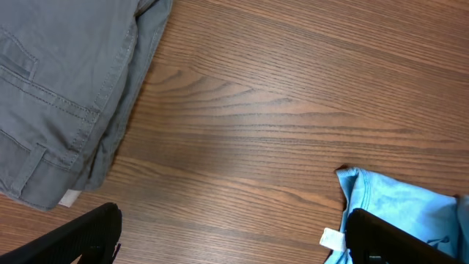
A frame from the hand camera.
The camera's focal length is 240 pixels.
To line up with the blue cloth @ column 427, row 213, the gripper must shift right.
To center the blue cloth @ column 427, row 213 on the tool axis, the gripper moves 11.3in to the right and 7.5in down.
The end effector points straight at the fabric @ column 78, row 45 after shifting 5.1in to the left and 2.0in up.
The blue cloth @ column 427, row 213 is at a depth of 13.8in.
